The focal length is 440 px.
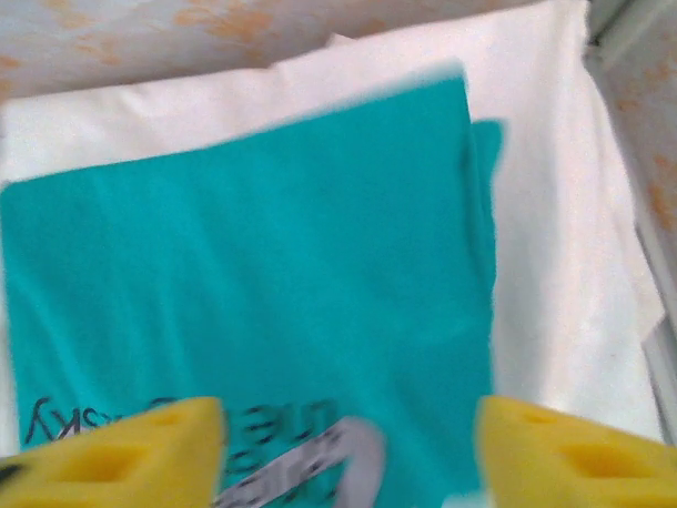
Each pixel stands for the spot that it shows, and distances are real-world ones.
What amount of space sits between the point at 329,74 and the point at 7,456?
24.1 centimetres

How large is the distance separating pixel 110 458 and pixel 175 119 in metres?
0.19

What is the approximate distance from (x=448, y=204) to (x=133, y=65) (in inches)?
7.21

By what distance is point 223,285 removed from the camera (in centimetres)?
19.3

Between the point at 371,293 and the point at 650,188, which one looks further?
the point at 650,188

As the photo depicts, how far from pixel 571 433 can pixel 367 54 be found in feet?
0.65

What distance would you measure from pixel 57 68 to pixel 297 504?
24.1cm

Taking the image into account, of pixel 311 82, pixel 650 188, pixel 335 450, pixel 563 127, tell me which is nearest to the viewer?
pixel 335 450

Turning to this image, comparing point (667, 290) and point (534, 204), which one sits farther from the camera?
point (667, 290)

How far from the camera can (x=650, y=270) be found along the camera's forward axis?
9.20 inches

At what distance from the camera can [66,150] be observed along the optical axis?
216 mm

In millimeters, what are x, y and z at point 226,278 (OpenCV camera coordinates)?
(-49, 11, 193)

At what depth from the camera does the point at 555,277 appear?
198 mm

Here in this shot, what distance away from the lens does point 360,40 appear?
0.729 feet

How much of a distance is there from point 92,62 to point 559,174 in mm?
242

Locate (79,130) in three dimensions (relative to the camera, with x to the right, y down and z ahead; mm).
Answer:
(-129, -62, 217)

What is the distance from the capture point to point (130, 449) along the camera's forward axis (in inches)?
2.77

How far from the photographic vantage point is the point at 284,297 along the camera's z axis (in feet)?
0.62

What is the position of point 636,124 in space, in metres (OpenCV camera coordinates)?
(0.176, -0.076, 0.250)

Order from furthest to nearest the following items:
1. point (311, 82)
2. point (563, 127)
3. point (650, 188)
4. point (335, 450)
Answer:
point (650, 188)
point (311, 82)
point (563, 127)
point (335, 450)

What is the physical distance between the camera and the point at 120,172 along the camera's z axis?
7.94 inches

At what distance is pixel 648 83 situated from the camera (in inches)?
9.50
